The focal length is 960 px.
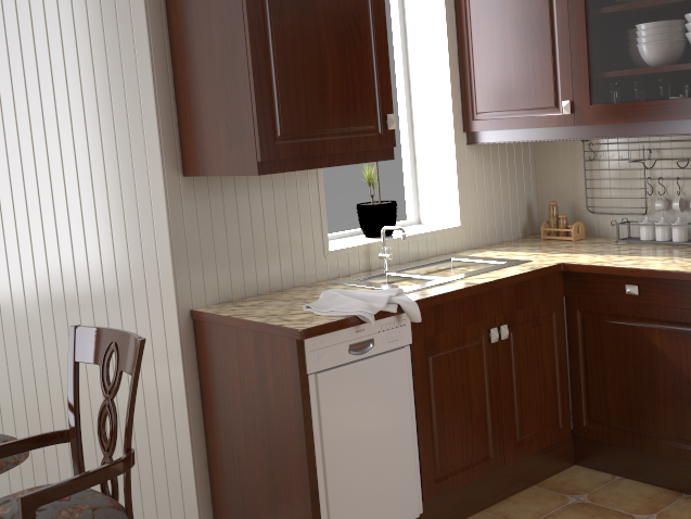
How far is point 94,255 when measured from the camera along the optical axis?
328 centimetres

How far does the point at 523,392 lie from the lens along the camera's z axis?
3.47m

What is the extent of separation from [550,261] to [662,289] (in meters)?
0.47

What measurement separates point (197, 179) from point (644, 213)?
186 cm

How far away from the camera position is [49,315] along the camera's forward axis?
3376 mm

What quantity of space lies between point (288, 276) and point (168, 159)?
2.07ft

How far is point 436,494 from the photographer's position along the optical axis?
3214 millimetres

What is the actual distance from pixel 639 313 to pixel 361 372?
1075mm

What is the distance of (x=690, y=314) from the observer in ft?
10.5

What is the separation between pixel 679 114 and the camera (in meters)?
3.23

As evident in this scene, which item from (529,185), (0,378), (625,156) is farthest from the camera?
(529,185)

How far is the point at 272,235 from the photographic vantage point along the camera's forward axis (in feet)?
11.3

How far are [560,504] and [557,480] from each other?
0.22 meters

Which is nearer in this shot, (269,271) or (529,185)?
(269,271)

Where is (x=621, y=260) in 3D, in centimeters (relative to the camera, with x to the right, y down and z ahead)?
(101, 0, 347)

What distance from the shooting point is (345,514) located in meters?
2.95

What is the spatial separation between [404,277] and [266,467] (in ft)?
2.93

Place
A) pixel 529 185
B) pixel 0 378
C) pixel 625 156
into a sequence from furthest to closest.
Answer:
pixel 529 185
pixel 625 156
pixel 0 378

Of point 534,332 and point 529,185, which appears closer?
point 534,332

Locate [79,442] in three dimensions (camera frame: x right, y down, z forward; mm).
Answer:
(-658, 453, 2443)

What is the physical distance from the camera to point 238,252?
11.0 ft

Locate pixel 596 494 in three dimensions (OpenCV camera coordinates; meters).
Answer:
(0.90, 0.84, 3.42)

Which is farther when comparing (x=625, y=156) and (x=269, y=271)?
(x=625, y=156)
